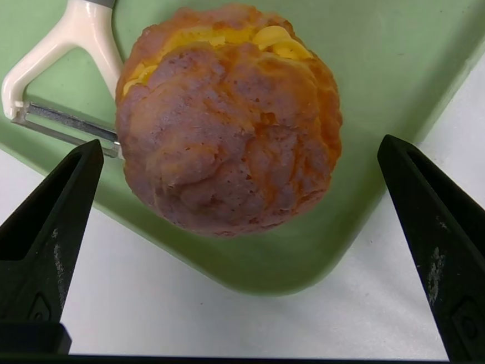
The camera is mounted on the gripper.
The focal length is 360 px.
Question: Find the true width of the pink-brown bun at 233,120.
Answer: 68 mm

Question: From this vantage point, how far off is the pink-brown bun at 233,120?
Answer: 93 mm

